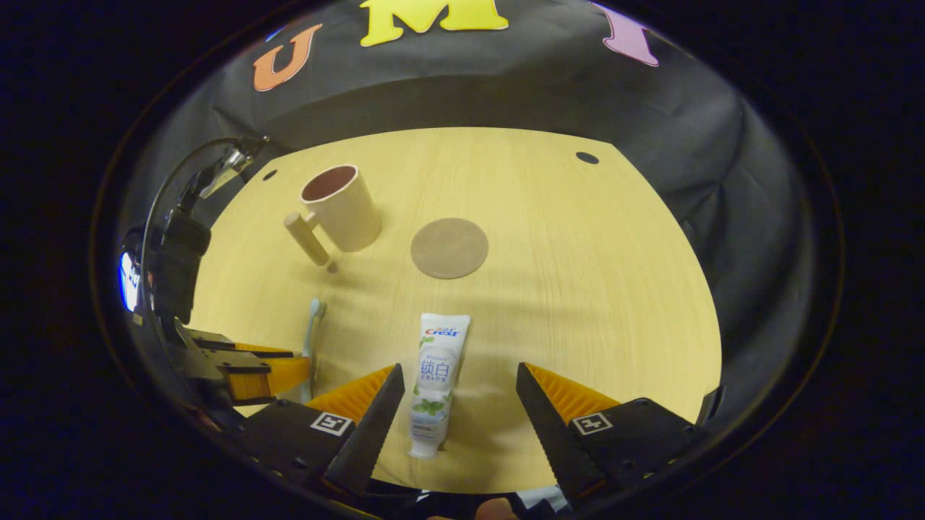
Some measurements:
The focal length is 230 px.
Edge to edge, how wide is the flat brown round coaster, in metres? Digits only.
0.086

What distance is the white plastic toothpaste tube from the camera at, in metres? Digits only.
0.147

